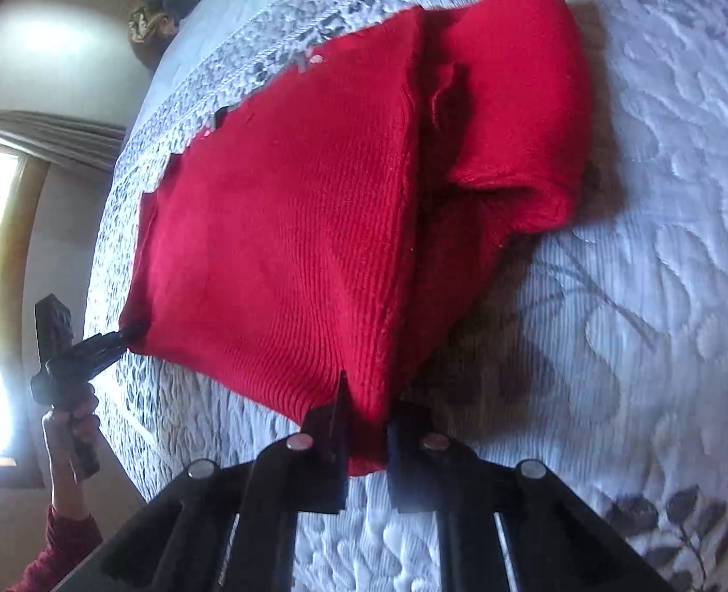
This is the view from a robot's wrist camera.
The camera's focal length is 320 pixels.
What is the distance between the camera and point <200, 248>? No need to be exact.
24 centimetres or so.
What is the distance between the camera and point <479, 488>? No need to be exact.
6 centimetres or so.
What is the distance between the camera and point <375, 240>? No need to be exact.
12 centimetres or so.
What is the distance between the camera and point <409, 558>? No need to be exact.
11 centimetres or so.
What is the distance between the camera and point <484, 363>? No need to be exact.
12 centimetres or so.
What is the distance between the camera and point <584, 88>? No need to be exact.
8 centimetres or so.
